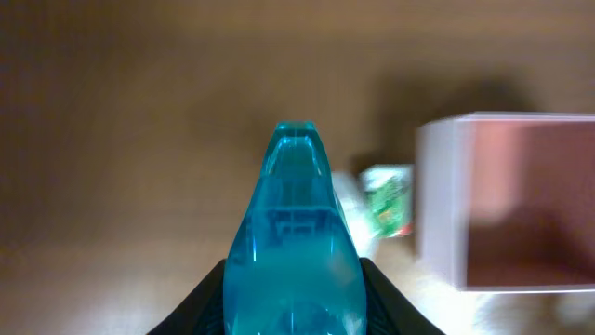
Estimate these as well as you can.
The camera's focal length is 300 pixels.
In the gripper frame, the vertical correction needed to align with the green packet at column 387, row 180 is 0.110 m down.
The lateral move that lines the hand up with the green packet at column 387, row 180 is 0.112 m to the right.
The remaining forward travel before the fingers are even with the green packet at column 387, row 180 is 0.267 m.
